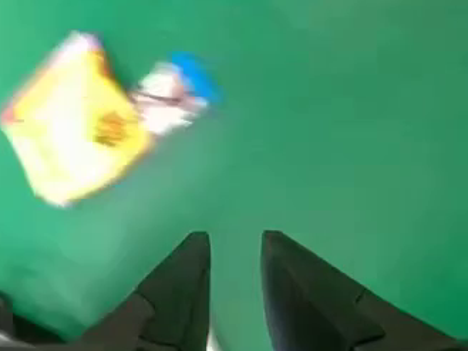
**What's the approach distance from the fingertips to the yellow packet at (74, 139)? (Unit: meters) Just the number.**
0.152

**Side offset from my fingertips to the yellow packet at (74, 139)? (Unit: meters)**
left: 0.080

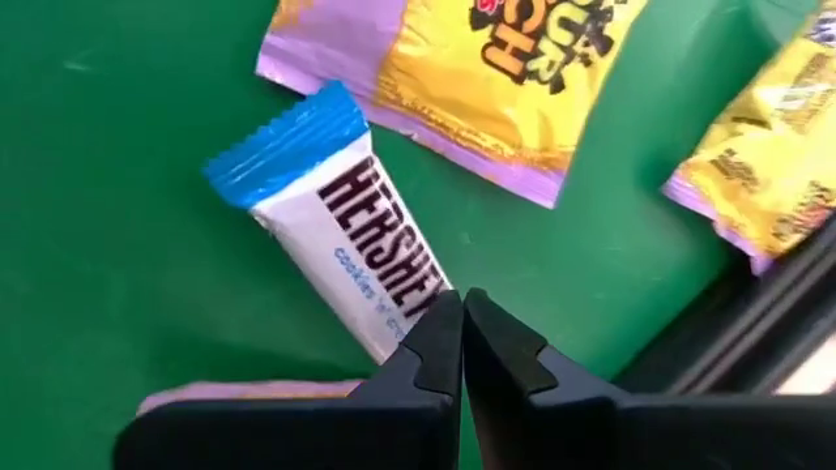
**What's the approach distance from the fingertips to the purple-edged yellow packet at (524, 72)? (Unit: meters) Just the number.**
0.008

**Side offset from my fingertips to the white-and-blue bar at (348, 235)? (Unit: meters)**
left: 0.028

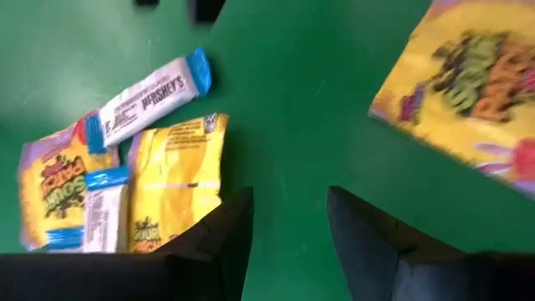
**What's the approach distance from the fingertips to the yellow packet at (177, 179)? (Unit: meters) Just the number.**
0.030

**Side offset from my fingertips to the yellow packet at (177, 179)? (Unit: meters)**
left: 0.057

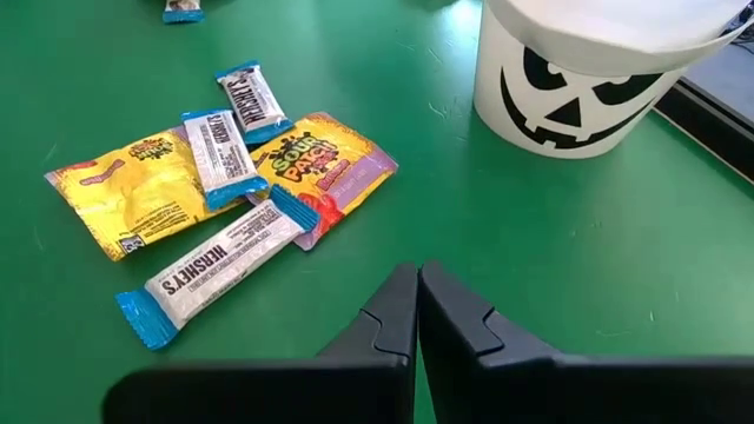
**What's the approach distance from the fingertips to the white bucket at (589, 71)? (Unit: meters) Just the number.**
0.112

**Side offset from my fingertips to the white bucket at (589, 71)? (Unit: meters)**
right: 0.093

